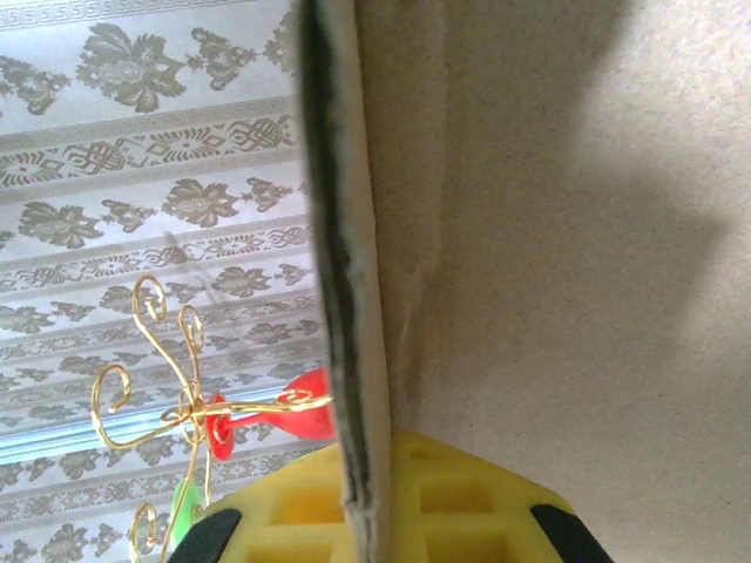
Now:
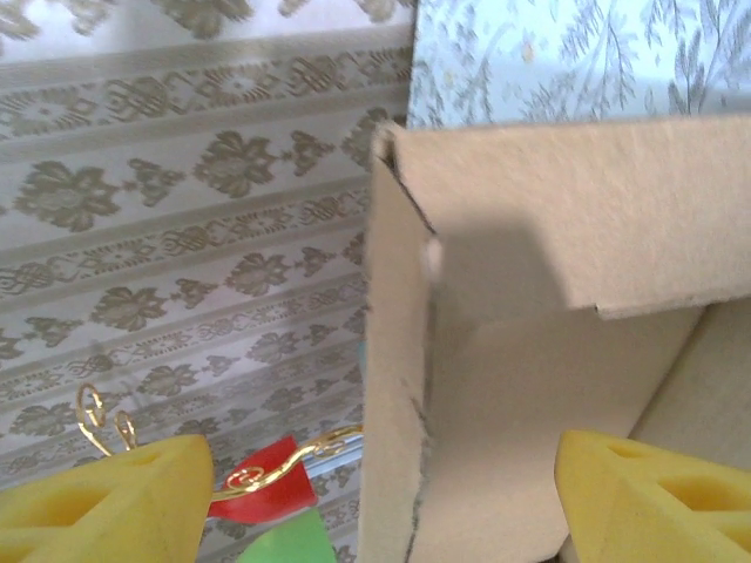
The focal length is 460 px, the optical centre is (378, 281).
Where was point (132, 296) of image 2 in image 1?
[202, 190]
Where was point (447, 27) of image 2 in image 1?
out of view
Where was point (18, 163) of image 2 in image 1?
[75, 24]
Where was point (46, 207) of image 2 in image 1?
[108, 80]
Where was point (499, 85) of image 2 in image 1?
out of view
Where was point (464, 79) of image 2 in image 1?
out of view
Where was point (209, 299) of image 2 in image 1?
[282, 204]
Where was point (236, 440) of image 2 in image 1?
[307, 349]
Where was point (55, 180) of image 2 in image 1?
[114, 47]
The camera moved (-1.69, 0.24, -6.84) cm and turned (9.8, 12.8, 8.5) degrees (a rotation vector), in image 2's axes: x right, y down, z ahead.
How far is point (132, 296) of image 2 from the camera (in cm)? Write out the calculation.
Same point in image 1: (202, 190)
Lens distortion: small
Without the rotation = (202, 190) rotated by (-9.8, -12.8, -8.5) degrees = (68, 302)
Parallax in x = 68 - 132 = -64 px
Pixels from centre = 68 - 378 = -310 px
Depth = (focal length · move right - pixels from centre · move ahead) / parallax = (460 · (-1.69) - (-310) · (-6.84)) / (-64) = (-777.4 - 2120.4) / (-64) = -2897.8 / (-64) = 45.3 cm
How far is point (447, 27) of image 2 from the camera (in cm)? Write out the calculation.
Same point in image 1: out of view, so can't triangulate
Estimated depth ≈ 32.9 cm
